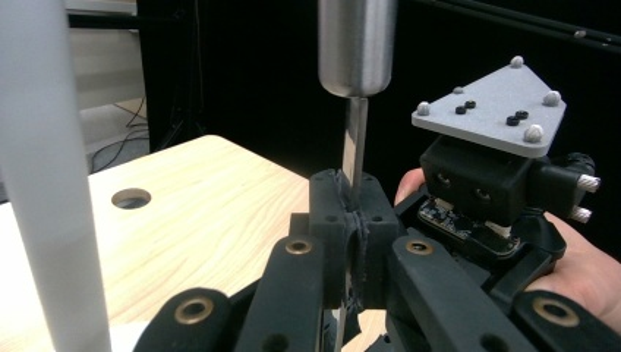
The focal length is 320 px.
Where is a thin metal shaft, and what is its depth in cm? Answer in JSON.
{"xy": [359, 103], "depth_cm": 7.9}
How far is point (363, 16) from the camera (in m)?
0.069
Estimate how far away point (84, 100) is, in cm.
144.5
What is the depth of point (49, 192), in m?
0.090
